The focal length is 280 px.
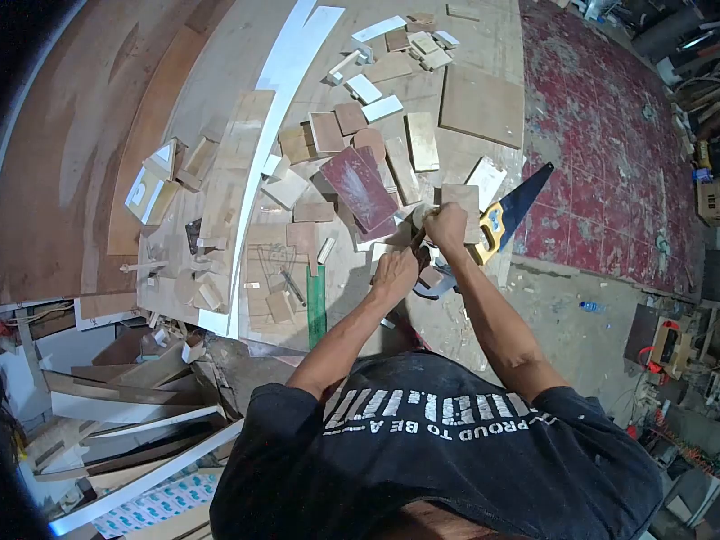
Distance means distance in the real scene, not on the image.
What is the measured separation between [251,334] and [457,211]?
1.950ft

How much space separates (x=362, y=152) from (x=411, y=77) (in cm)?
29.6

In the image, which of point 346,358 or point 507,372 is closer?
point 507,372

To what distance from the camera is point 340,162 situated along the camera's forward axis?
2.001ft

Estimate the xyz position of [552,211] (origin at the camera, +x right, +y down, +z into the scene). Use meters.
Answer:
(1.037, -0.335, 1.223)

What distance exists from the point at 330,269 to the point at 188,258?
42.4cm

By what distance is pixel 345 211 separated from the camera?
2.164 feet

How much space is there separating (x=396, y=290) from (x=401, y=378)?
189 mm

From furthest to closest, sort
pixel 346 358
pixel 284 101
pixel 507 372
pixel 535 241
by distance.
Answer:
pixel 535 241 → pixel 284 101 → pixel 346 358 → pixel 507 372

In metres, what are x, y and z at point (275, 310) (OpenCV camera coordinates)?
(-0.220, 0.102, 0.687)

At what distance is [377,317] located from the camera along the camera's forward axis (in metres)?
0.488

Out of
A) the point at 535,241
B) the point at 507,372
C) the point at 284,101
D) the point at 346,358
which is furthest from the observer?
the point at 535,241

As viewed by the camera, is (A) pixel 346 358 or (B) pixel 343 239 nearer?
(A) pixel 346 358

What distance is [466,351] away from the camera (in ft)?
2.257

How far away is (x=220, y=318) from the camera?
66.2cm

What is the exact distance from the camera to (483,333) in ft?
1.298

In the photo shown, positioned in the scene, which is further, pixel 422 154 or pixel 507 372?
pixel 422 154

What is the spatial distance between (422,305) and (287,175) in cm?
47.9

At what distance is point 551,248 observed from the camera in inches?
48.67

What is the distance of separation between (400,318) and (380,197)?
0.302 meters

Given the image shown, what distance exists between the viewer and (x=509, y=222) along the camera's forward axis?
2.133ft

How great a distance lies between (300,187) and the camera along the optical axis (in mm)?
662

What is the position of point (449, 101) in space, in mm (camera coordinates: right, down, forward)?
(228, -469, 631)
